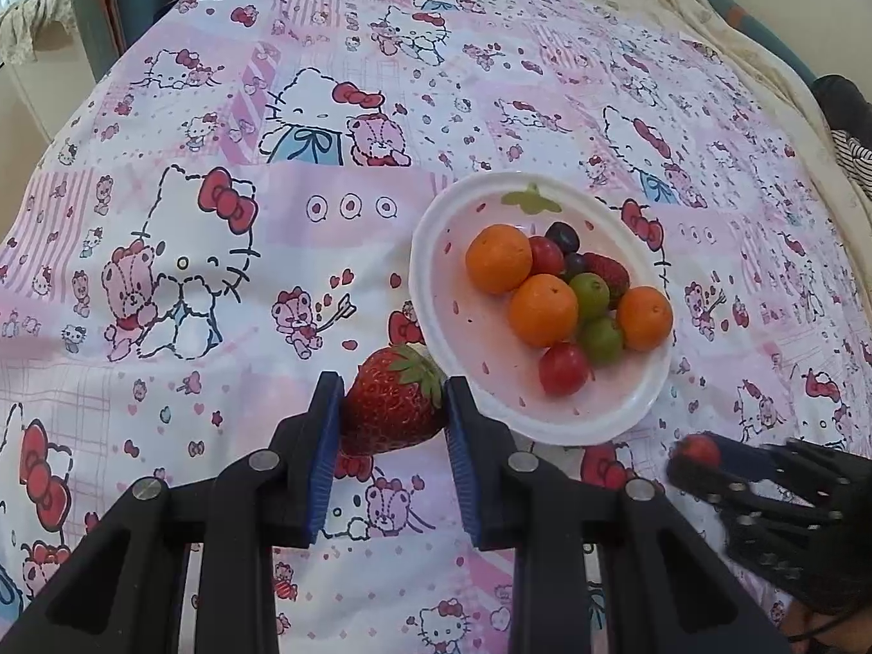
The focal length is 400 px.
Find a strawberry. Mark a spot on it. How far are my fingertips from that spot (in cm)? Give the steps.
Where the fingertips would meet: pixel (390, 389), depth ≈ 13.1 cm
Strawberry: pixel (394, 400), depth ≈ 10.4 cm
Forward = object depth - fingertip depth = 10.4 - 13.1 = -2.7 cm
Right of the fingertips ≈ 0.1 cm
Down from the fingertips ≈ -0.4 cm
Straight-line distance = √(forward² + right² + down²) = √((-2.7)² + 0.1² + (-0.4)²) = 2.7 cm
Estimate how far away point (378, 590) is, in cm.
15.3
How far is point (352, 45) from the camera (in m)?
0.35
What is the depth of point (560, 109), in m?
0.36
